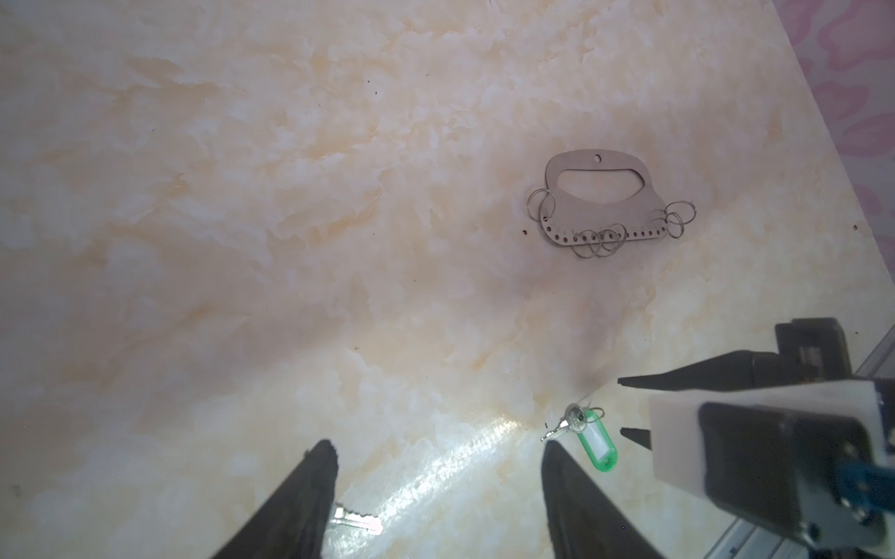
the green key tag lateral offset from the fingertips - 130 mm to the right.
forward reach from the jaw tips to the green key tag - 107 mm.
